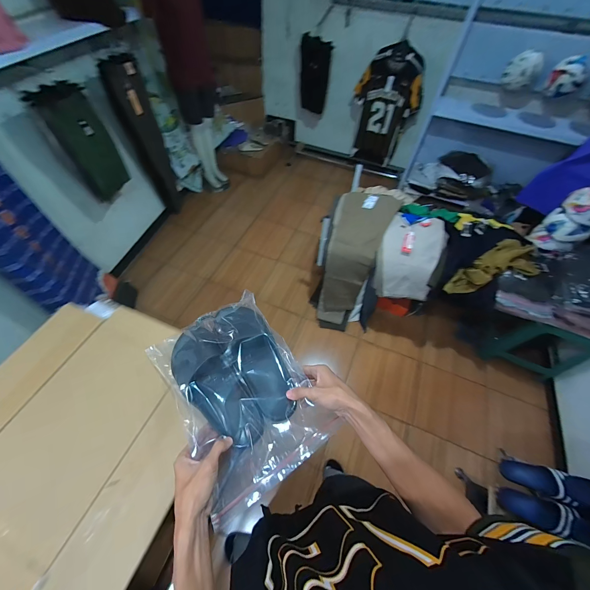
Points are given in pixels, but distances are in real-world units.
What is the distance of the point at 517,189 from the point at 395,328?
5.165 ft

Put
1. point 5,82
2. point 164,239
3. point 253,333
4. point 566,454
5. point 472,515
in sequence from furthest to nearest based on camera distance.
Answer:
point 164,239, point 566,454, point 5,82, point 253,333, point 472,515

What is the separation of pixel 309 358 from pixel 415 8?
2.596 metres

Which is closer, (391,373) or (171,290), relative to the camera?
(391,373)

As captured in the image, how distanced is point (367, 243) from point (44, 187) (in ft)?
6.088

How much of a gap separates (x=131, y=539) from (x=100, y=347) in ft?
1.341

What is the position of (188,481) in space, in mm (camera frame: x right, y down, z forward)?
(-163, 285, 391)

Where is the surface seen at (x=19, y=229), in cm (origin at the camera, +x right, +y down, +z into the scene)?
(-131.3, -31.3, 122.0)

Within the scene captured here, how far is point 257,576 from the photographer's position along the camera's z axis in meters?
0.407

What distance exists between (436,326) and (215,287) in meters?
1.522

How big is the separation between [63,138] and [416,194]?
2549 millimetres

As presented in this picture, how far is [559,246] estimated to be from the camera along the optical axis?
4.313 feet

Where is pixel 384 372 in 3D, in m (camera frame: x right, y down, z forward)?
(0.542, 0.469, 1.552)

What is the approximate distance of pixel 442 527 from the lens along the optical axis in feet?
1.200

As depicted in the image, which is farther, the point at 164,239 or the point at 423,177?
the point at 423,177

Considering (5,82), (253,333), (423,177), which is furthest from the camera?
(423,177)

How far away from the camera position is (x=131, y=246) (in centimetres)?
201.2

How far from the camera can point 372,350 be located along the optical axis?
1599mm

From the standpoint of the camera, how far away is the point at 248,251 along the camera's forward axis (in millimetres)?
2098

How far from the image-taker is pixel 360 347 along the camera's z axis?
160.4 centimetres

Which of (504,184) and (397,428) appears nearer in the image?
(397,428)

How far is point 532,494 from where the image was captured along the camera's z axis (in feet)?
3.044

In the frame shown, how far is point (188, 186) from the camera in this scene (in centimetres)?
245.7
